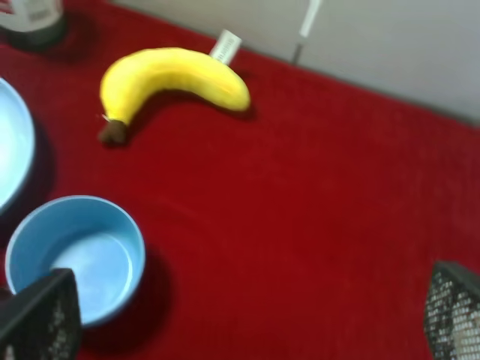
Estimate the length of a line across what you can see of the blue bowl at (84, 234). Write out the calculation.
Physical span ≈ 11.3 cm
Edge pixels: (18, 227), (138, 283)
Apparent span = √((138 - 18)² + (283 - 227)²) = 132 px
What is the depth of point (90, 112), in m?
0.521
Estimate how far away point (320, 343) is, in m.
0.452
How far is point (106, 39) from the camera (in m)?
0.570
